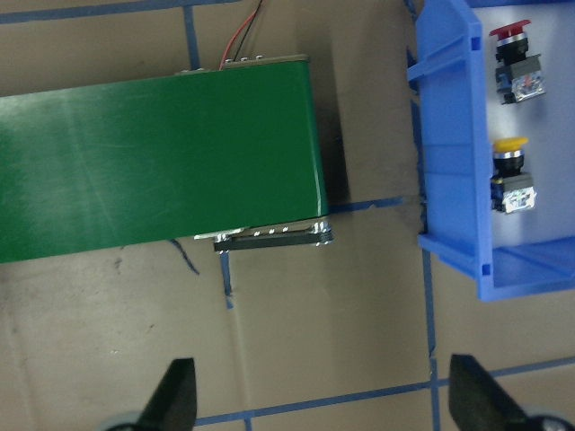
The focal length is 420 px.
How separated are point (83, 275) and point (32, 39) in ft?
0.832

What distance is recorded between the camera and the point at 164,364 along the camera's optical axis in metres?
0.491

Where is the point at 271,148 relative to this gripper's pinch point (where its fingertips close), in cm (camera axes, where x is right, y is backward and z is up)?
(-2.8, -23.6, 12.1)

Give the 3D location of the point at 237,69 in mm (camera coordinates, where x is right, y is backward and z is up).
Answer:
(-47, -384, 134)

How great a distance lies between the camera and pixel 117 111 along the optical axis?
0.380 m

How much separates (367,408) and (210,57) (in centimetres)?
45.6

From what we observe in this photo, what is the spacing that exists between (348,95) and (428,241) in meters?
0.186

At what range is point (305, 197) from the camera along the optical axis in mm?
405

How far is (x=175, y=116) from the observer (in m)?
0.385

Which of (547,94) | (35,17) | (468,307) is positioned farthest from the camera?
(468,307)

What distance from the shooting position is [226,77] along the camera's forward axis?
0.384 meters

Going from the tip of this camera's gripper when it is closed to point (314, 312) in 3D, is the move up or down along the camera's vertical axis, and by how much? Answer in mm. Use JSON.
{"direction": "down", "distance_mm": 59}

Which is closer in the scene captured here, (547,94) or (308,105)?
(308,105)

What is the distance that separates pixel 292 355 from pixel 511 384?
29.1cm

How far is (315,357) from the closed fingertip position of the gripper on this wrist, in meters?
0.366

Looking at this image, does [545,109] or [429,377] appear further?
[429,377]

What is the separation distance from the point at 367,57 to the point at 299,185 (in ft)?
0.574

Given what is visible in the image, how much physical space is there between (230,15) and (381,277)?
1.113ft

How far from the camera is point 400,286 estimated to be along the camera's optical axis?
1.654 feet

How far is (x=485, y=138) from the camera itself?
0.350m

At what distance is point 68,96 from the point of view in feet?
1.227

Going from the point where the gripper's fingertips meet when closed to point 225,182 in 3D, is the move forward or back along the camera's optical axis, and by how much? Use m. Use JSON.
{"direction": "forward", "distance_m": 0.237}

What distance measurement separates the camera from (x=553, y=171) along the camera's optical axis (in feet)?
1.573

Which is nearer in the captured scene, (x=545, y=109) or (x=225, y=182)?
(x=225, y=182)

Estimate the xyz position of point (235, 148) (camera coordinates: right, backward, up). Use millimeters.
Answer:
(-50, -394, 63)

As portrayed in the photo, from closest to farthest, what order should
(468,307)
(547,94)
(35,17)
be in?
(35,17) → (547,94) → (468,307)

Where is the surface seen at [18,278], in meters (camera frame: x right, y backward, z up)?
(-0.300, -0.461, -0.070)
